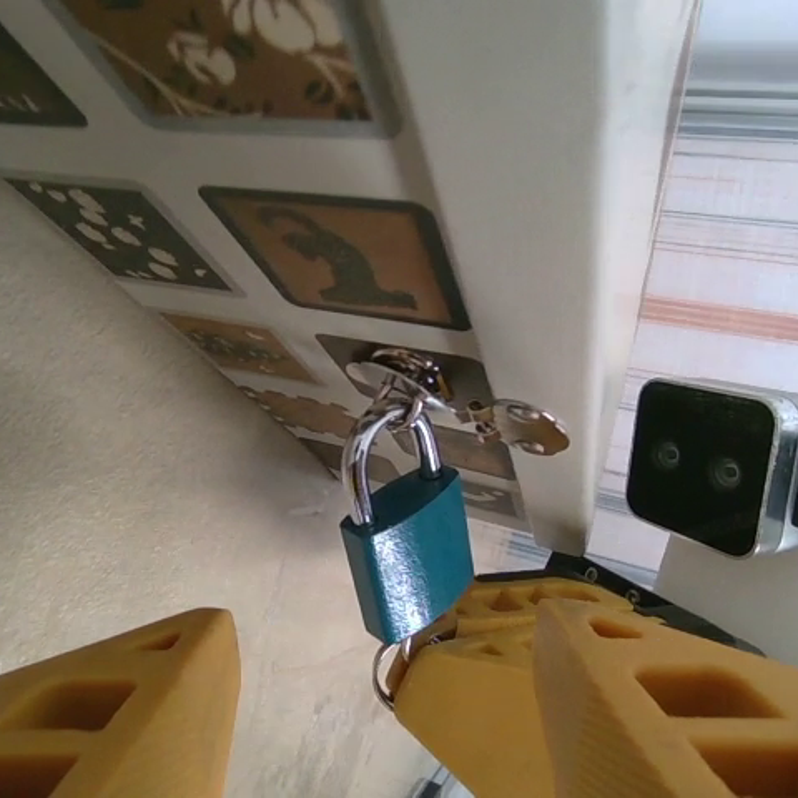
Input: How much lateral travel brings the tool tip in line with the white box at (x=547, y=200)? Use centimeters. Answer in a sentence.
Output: That's 1.4 cm to the right.
